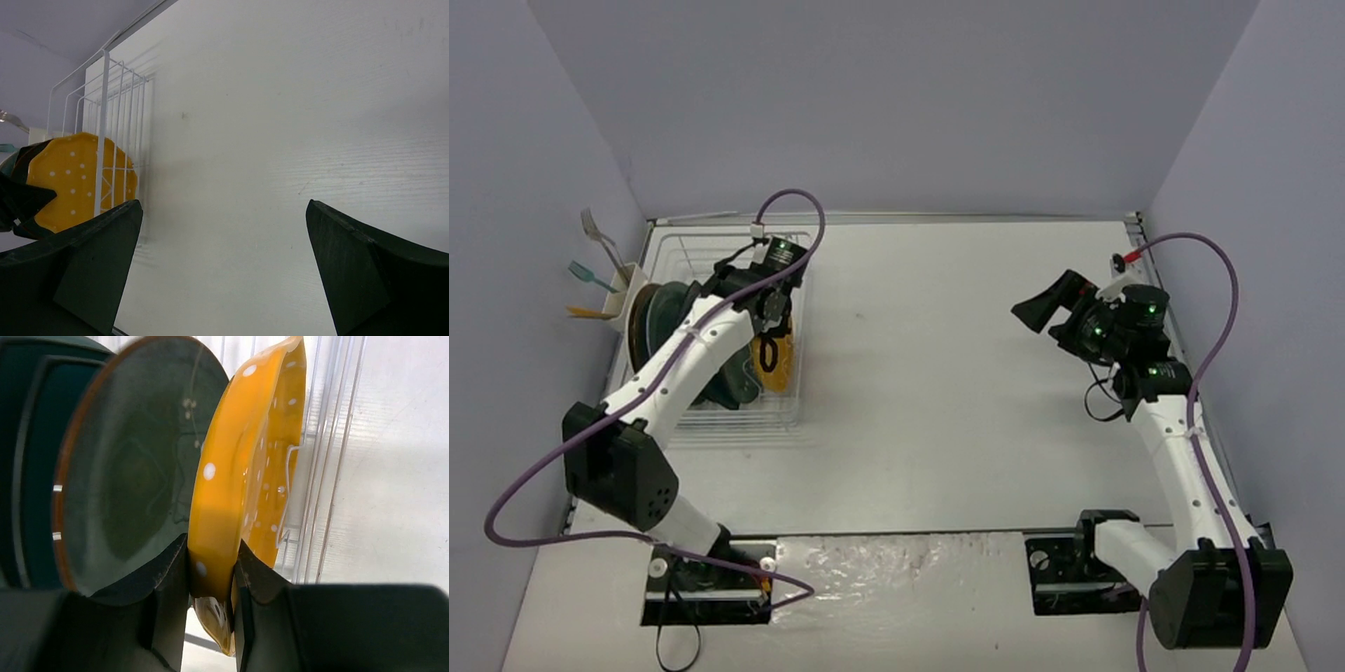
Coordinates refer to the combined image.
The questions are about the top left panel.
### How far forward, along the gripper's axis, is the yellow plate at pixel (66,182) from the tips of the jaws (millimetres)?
207 mm

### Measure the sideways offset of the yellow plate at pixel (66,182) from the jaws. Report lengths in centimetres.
left 26.9 cm

